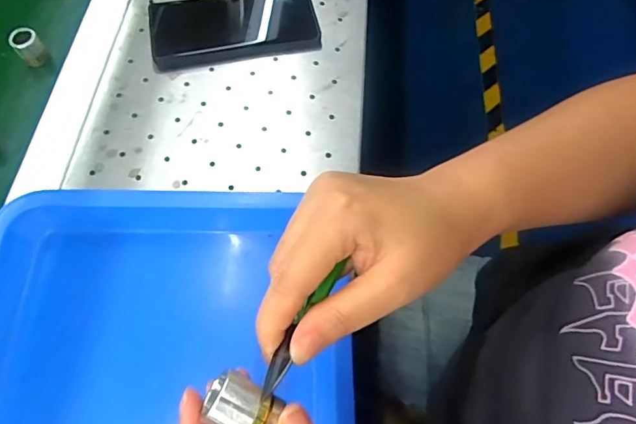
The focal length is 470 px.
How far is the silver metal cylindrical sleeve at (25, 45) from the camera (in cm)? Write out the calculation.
Edge pixels: (13, 29), (45, 65)
Physical size ≈ 4.5 cm
Apparent size = √((45 - 13)² + (65 - 29)²) = 48 px
Distance from the camera = focal length × physical size / apparent size = 470 × 4.5 / 48 = 44.1 cm
